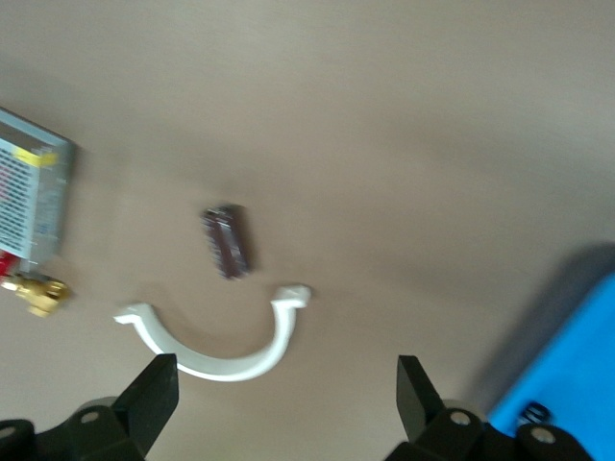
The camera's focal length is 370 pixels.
How far away from the viewer does the brass fitting at pixel (34, 294) sit, in m? Round it.
Answer: Around 0.38 m.
The point at (47, 351) is how far from the camera, in m? Round it.
Answer: Roughly 0.44 m.
Quick one: depth of the white curved clip at pixel (223, 369), in m? Round it.
Answer: Approximately 0.39 m.
From where this photo was taken, how far away is the point at (119, 36), in m? Round it.
Answer: Depth: 0.29 m.
